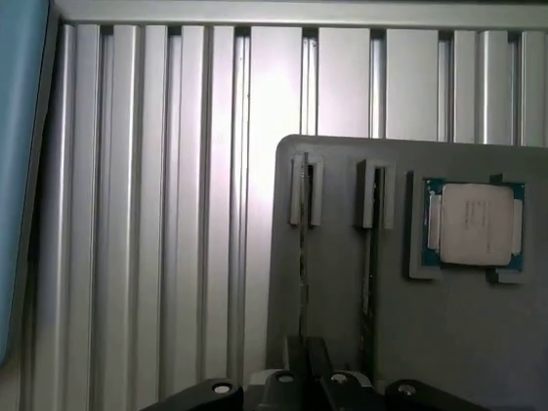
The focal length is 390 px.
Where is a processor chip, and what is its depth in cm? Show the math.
Location: (472, 221)
Opposite edges: (425, 221), (522, 227)
Size in pixels = √((522 − 425)² + (227 − 221)²) = 97 px
True size ≈ 5.1 cm
Distance = focal length × true size / size in pixels = 390 × 5.1 / 97 = 20.5 cm
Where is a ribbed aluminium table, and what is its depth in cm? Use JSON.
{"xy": [178, 209], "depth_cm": 22.3}
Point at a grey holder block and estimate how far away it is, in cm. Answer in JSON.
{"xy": [342, 296], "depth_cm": 21.3}
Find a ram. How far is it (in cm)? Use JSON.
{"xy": [302, 247], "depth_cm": 21.1}
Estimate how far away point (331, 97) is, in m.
0.22
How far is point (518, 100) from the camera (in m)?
0.22
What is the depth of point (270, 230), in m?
0.22
